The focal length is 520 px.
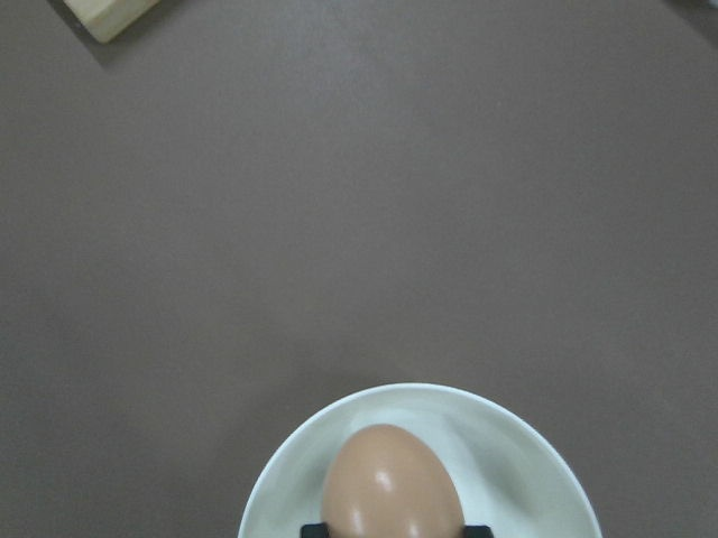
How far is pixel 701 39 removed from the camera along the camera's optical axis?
9.32 inches

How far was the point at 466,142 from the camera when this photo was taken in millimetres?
235

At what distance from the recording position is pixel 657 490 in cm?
20.7

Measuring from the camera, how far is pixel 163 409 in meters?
0.223

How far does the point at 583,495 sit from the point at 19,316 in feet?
0.786

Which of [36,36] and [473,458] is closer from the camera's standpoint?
[473,458]

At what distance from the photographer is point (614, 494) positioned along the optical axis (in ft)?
0.683

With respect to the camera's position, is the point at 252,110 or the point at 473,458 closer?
the point at 473,458

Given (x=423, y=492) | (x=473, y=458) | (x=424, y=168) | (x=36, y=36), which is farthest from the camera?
(x=36, y=36)

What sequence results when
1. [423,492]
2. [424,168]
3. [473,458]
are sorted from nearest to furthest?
[423,492] < [473,458] < [424,168]

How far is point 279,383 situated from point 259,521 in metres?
0.058

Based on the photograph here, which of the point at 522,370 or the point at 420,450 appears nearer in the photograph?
the point at 420,450

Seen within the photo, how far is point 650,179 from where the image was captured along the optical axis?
0.748 ft

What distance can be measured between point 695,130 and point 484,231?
0.343 ft

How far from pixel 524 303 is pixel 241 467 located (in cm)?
13.8

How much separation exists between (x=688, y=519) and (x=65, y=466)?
0.842ft

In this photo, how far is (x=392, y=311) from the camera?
0.225m

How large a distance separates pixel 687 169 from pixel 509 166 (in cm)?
7.7

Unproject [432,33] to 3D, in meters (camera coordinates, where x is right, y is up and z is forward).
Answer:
(0.034, 0.112, 0.245)

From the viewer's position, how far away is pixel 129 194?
0.788 ft

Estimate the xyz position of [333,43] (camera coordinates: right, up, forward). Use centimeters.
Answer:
(-1.2, 10.8, 24.7)

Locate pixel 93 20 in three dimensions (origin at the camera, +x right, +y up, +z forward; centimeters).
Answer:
(-12.2, 11.6, 23.9)

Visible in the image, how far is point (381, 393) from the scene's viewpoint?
178mm
